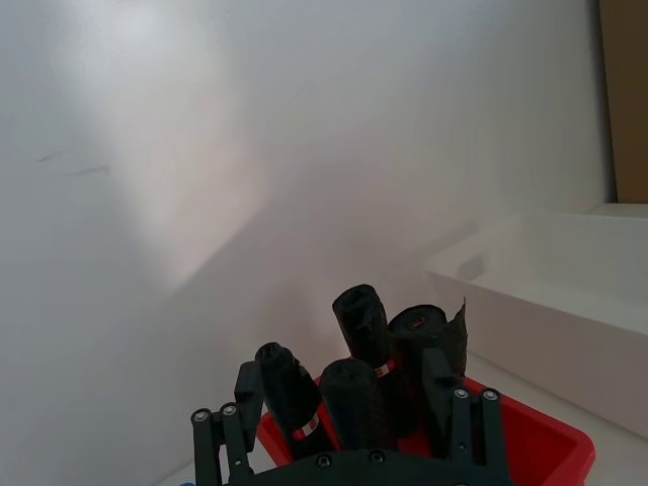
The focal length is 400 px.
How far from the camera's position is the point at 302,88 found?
485 millimetres

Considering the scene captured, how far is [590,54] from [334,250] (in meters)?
0.594

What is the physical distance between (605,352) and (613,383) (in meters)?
0.030

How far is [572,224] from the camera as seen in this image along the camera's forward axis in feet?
1.675

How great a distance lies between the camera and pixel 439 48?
565 mm

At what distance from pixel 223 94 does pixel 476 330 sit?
0.393 m

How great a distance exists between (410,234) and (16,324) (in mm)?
473

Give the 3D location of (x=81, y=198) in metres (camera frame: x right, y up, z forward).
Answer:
(-0.243, 0.038, 0.394)

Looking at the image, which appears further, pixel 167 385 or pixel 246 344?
pixel 246 344

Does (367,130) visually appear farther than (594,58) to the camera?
No

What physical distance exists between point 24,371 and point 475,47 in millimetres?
691

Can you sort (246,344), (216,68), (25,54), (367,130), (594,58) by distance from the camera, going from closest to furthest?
(25,54)
(216,68)
(246,344)
(367,130)
(594,58)

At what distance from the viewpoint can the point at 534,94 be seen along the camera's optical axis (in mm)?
656

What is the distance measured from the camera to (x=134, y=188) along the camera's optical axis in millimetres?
414

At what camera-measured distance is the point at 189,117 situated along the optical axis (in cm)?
43.2

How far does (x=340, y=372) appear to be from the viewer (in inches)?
10.13

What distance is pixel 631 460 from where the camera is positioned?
0.320 m

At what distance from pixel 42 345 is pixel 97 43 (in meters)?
0.302

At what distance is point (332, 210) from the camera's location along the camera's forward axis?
51.9cm

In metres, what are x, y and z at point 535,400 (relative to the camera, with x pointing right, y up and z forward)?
(0.212, -0.165, 0.399)

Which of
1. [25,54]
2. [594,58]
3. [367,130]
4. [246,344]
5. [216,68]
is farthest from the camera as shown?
[594,58]

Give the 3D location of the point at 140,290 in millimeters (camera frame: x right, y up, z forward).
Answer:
(-198, -56, 423)

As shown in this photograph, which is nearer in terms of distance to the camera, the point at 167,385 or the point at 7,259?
the point at 7,259
